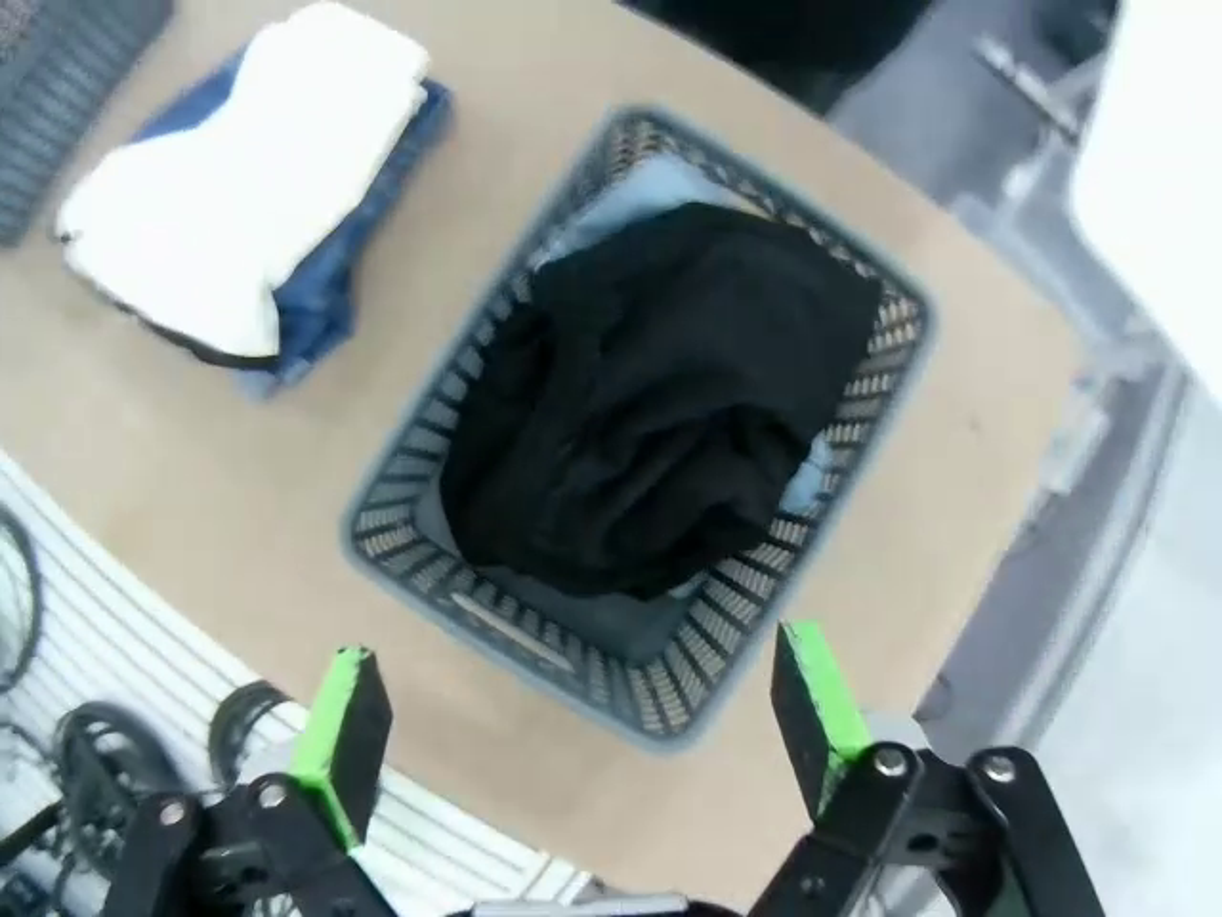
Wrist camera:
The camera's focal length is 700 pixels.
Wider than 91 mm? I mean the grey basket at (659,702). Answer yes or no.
Yes

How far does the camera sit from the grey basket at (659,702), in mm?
406 mm

